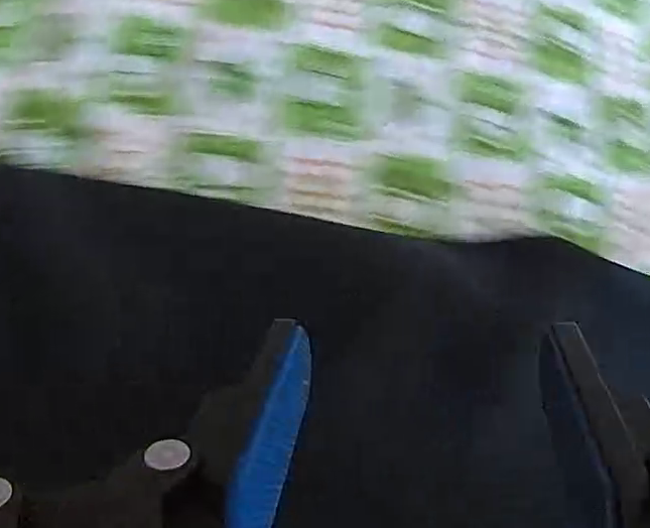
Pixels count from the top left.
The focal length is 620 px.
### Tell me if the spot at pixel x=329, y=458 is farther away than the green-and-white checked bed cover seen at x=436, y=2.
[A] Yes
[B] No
[B] No

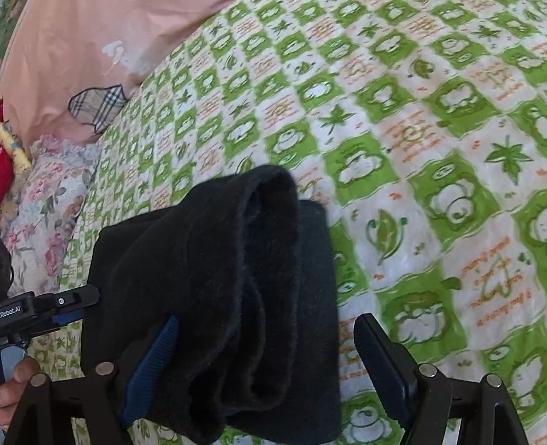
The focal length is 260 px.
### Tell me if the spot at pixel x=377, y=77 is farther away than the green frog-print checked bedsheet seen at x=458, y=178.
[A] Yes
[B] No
[A] Yes

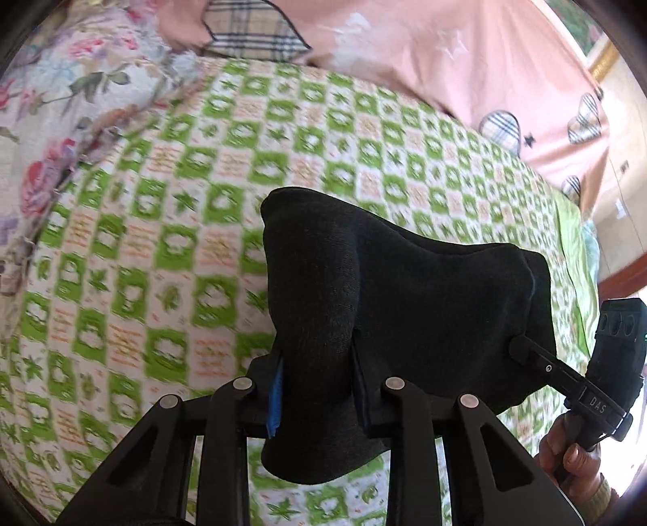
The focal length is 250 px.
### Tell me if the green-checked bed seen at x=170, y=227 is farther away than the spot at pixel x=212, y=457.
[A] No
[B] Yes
[B] Yes

